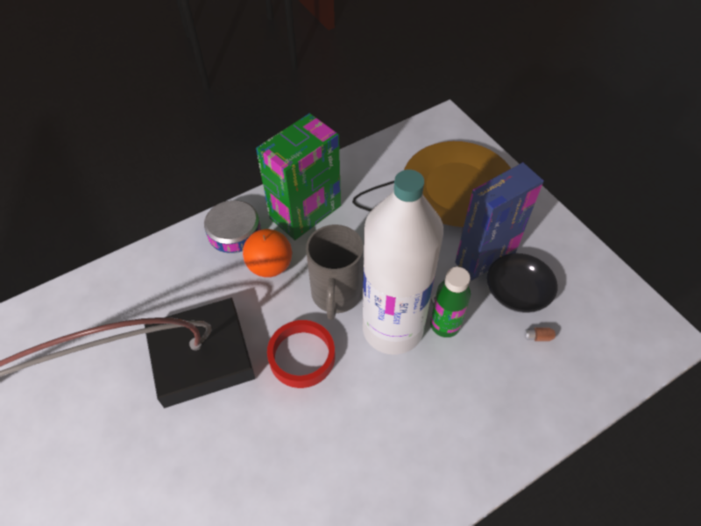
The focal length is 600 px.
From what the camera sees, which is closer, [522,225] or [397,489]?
[397,489]

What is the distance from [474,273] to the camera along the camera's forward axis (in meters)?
0.885

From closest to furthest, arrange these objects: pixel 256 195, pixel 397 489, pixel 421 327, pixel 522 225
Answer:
1. pixel 397 489
2. pixel 421 327
3. pixel 522 225
4. pixel 256 195

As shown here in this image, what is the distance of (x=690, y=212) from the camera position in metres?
2.096

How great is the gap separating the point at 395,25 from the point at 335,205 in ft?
6.617

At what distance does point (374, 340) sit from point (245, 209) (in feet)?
0.976

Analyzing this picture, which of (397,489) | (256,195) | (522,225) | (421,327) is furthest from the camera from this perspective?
(256,195)

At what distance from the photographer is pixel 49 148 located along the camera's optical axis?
229.2cm

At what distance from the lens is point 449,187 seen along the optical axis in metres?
1.002

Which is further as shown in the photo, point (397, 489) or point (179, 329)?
point (179, 329)

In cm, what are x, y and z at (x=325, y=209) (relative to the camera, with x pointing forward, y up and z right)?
(95.5, 8.5, -4.0)

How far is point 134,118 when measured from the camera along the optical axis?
7.814ft

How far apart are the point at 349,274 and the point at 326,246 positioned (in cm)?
7.8

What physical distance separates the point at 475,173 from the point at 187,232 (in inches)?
19.25

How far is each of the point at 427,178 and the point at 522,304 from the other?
0.276m

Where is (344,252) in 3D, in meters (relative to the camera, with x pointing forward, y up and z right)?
(0.869, 0.015, -0.008)

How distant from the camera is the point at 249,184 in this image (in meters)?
2.182

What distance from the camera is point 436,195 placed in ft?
3.256

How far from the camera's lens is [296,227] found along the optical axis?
924mm

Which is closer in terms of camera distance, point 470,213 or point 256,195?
point 470,213

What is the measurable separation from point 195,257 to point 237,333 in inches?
7.09

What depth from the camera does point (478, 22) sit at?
107.30 inches

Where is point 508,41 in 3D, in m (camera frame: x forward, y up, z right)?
(2.644, 0.980, 0.700)
